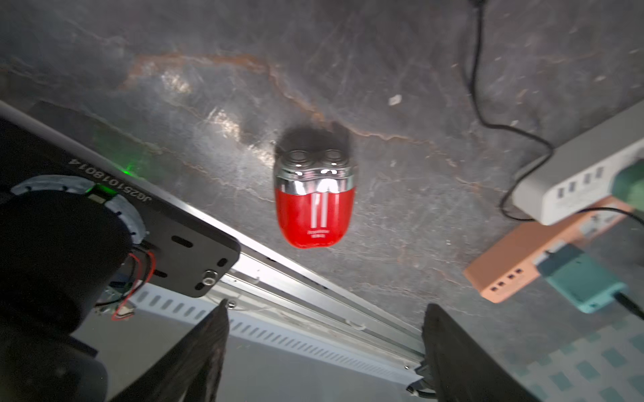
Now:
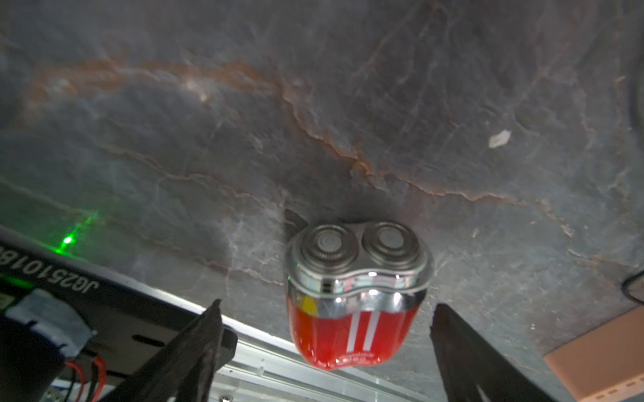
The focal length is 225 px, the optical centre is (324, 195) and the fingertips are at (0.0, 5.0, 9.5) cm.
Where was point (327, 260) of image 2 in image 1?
[297, 162]
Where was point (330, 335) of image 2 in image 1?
[299, 210]
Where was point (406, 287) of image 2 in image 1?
[343, 176]
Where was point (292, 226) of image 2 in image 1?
[276, 156]
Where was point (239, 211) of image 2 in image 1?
[245, 145]
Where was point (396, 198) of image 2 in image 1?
[339, 137]
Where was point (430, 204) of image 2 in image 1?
[360, 142]
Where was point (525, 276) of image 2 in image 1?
[432, 198]
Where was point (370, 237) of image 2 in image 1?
[322, 155]
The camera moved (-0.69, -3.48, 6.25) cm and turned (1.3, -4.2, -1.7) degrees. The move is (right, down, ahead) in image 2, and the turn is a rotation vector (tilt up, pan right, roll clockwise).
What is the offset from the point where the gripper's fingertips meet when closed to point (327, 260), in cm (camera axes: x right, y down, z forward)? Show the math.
Same point in image 1: (297, 162)
Lens distortion: small, but non-square pixels can throw off triangulation
Depth by eye ~ 7.4 cm
Right of the camera = (x - centre x) * depth / focal length = (327 - 324) * 7.4 / 225 = 0.1 cm
Down from the camera = (y - centre y) * depth / focal length = (260 - 195) * 7.4 / 225 = 2.1 cm
Offset = (right, down, depth) - fingertips = (0.1, 2.1, 7.4) - (0.0, 5.0, 9.5) = (0.1, -2.9, -2.1) cm
Would closing now pinch that exact spot? no
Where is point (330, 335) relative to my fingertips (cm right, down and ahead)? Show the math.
Same point in image 1: (299, 210)
Lens distortion: small
Corrected for the turn = (299, 210) rotated by (-1.3, 4.2, 1.7) degrees = (315, 215)
Disparity in y = 215 - 335 = -120 px
Pixels from centre = 215 - 195 = 20 px
Depth = (focal length * move down - pixels from centre * move ahead) / disparity = (225 * (-3.48) - 20 * 6.25) / (-120) = (-783 - 125) / (-120) = -908 / (-120) = 7.6 cm
Right of the camera ~ 0.2 cm
Down from the camera ~ 4.4 cm
Offset = (right, down, depth) - fingertips = (0.2, 4.4, 7.6) - (0.0, 5.0, 9.5) = (0.2, -0.6, -1.9) cm
Would closing now pinch that exact spot? maybe
